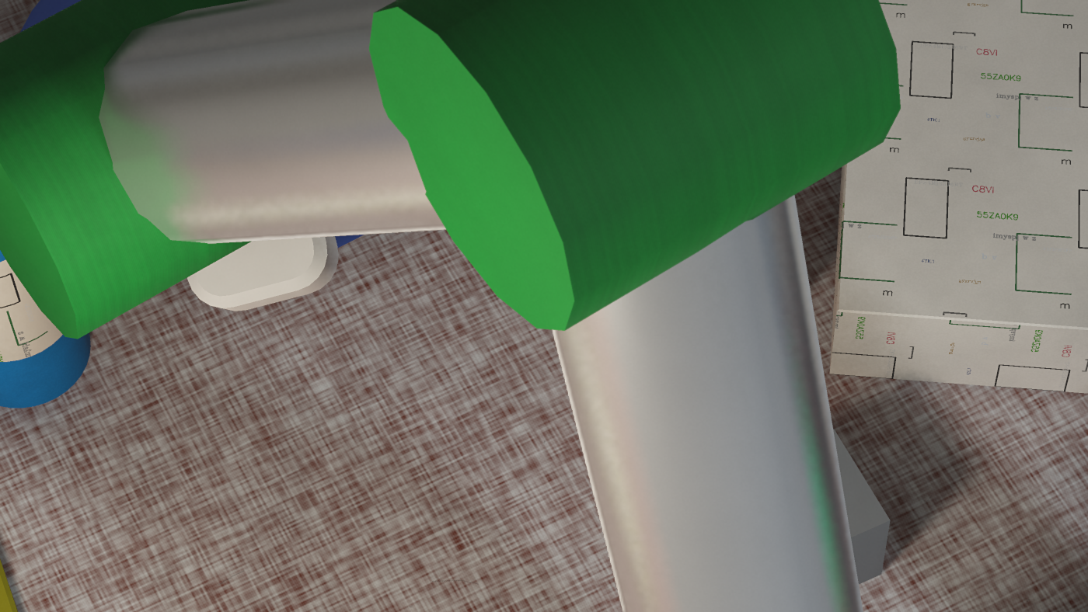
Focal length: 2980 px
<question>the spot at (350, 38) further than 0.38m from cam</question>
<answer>yes</answer>
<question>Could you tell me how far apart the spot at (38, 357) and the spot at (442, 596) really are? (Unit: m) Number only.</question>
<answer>0.21</answer>
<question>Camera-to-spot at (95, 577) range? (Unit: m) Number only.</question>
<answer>1.28</answer>
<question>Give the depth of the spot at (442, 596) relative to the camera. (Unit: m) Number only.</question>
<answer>1.28</answer>
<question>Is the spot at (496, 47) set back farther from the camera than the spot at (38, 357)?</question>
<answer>no</answer>
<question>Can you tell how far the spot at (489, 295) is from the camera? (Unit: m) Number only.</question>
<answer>1.36</answer>
